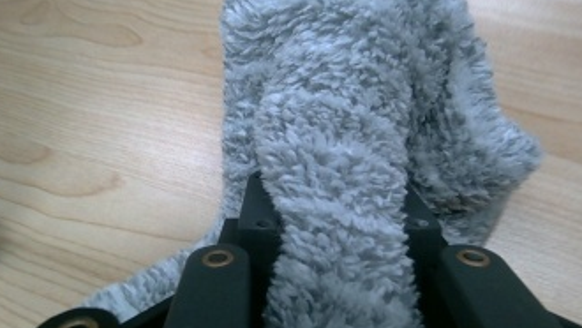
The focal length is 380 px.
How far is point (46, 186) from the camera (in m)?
0.143
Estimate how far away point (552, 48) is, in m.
0.131
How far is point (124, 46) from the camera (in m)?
0.160
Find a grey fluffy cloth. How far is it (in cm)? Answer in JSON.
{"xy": [362, 108], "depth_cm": 7.7}
